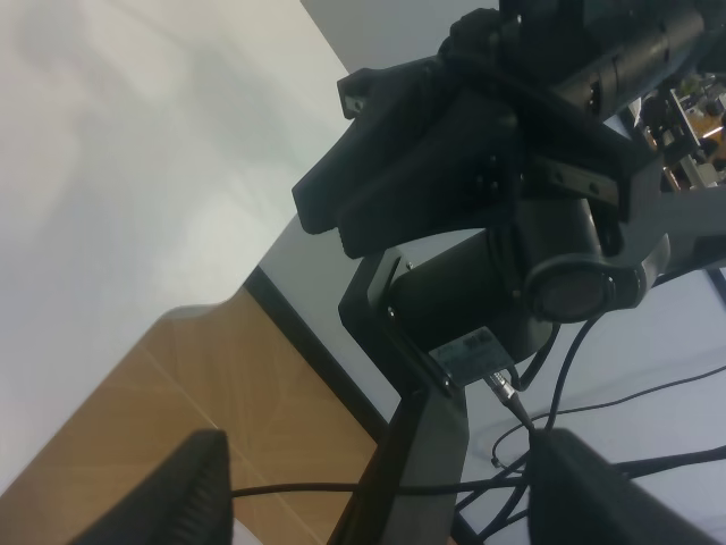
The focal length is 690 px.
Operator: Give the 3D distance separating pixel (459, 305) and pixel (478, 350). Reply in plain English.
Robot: It's about 3.5 cm.
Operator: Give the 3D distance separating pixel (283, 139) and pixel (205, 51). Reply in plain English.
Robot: It's about 7.6 cm.
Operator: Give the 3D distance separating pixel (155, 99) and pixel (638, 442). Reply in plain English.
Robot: It's about 121.5 cm.
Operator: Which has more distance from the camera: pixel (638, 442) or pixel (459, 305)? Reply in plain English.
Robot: Pixel (638, 442), it's more distant.
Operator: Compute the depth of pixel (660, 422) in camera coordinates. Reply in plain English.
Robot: About 129.8 cm.
